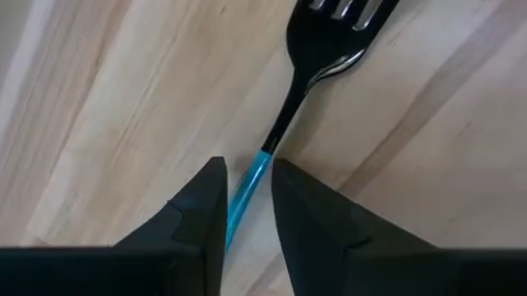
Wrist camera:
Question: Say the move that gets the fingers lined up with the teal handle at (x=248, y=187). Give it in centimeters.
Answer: left by 0.1cm, then down by 0.5cm

